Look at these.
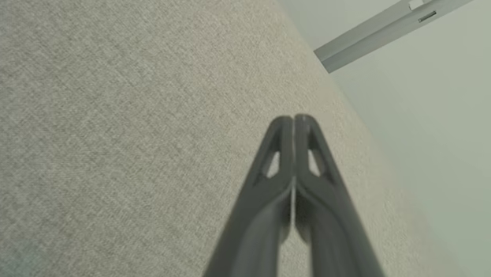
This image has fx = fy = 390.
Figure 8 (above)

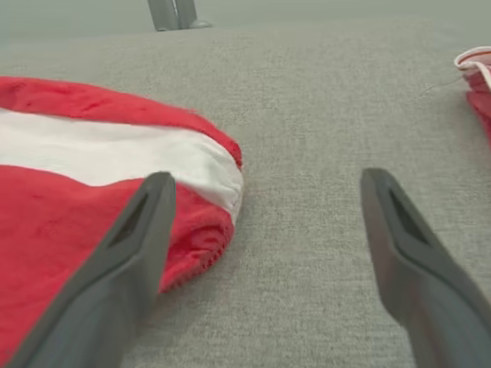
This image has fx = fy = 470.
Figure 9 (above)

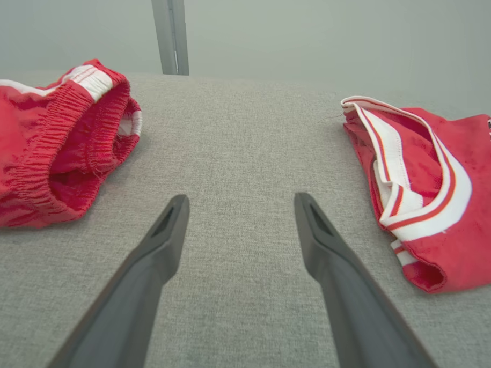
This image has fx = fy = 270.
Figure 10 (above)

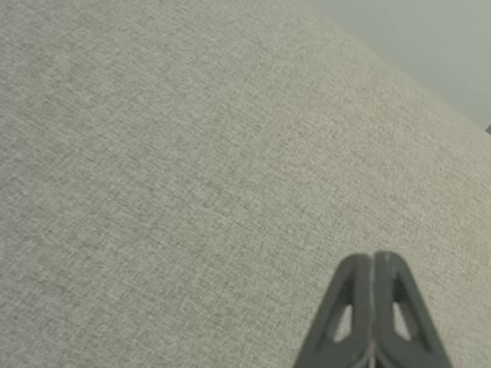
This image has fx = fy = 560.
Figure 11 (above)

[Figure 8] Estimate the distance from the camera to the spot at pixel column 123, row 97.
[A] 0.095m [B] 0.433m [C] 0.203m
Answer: C
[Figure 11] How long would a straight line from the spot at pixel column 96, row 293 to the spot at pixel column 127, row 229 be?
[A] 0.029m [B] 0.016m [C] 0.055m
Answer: A
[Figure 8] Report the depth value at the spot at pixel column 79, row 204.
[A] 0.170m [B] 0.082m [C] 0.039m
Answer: A
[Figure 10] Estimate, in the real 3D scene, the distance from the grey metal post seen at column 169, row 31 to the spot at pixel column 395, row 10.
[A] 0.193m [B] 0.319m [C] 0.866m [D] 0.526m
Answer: D
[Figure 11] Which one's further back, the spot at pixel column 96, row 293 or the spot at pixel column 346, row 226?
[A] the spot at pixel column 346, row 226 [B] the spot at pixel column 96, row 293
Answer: A
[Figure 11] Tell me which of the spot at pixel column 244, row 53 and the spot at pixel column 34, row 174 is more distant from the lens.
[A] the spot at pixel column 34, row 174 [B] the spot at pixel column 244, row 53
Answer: B
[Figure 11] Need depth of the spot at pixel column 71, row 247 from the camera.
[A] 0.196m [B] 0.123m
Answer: A
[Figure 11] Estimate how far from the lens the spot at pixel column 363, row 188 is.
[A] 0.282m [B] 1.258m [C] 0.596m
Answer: A
